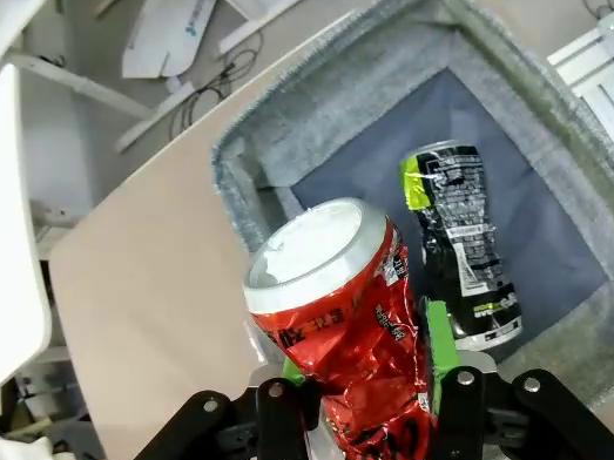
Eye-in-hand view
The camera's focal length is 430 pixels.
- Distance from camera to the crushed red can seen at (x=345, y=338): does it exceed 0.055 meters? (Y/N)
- Y
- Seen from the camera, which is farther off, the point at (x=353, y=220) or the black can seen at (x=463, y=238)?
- It would be the black can seen at (x=463, y=238).
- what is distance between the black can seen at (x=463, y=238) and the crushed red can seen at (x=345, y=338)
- Around 0.172 meters.
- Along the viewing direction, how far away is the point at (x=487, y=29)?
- I'd estimate 0.245 meters.
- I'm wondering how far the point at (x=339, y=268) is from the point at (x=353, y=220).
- Roughly 0.018 meters in a straight line.
